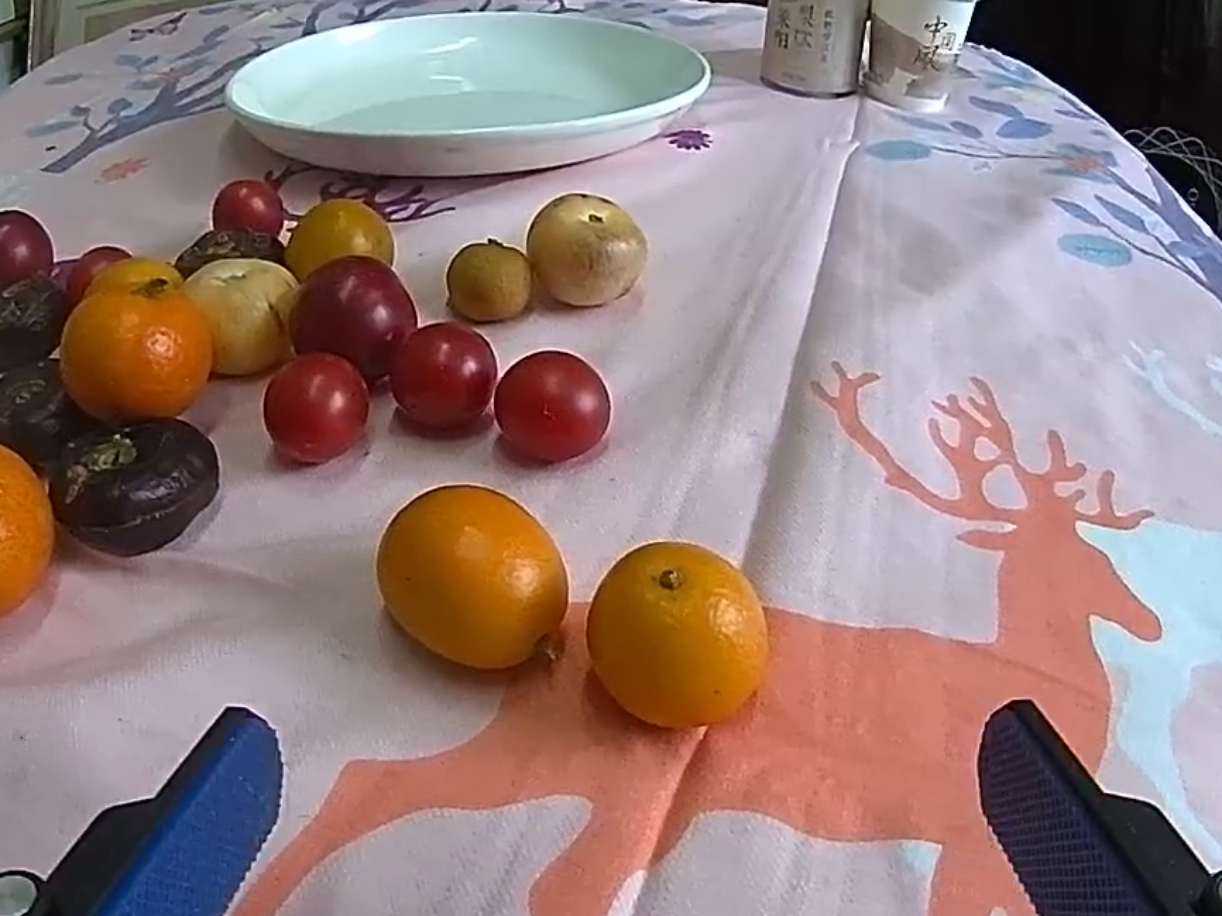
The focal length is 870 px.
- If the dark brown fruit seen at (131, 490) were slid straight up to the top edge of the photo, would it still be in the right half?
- no
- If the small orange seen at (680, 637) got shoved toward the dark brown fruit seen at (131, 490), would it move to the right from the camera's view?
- no
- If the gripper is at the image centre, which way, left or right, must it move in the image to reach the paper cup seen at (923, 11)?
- right
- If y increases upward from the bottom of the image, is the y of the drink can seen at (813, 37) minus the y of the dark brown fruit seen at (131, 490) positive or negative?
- positive
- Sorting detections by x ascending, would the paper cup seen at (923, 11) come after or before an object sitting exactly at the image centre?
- after
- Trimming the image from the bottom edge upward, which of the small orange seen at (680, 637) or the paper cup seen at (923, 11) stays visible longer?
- the paper cup
